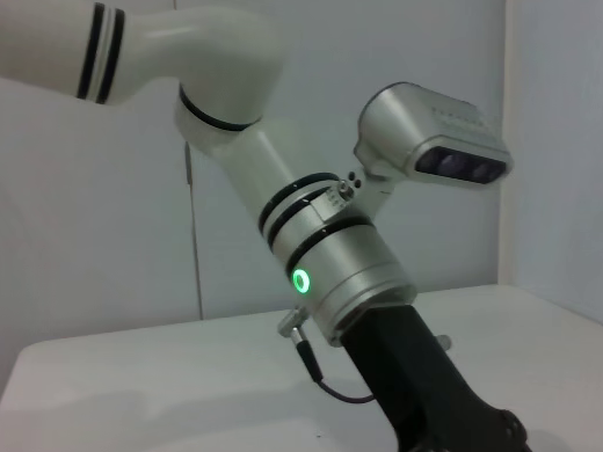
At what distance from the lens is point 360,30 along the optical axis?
759 mm

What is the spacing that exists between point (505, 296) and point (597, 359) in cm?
18.8

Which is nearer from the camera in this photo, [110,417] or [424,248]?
[110,417]

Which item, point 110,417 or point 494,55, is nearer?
point 110,417

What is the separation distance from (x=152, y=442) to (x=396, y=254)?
1.357ft

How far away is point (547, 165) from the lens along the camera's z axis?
2.509 feet

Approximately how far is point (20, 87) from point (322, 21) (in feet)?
1.024

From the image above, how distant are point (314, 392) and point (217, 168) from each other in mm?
289

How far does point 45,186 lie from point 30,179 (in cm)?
1.6

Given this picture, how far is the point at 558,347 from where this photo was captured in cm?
65.8

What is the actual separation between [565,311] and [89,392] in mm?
495

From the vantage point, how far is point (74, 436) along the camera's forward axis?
51.8 cm

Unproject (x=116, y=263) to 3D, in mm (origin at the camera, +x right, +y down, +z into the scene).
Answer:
(-197, 40, 746)

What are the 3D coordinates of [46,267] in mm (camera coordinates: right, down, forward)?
(-265, 43, 731)

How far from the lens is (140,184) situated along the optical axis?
73.6 centimetres

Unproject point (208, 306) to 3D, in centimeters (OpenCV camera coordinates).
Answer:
(-10.4, 9.0, 78.1)

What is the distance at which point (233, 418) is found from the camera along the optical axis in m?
0.523

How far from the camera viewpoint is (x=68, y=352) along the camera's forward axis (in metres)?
0.675

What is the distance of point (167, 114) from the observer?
2.385ft

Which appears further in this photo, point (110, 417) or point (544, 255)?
point (544, 255)

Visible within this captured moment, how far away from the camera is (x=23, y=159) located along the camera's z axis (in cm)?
70.4
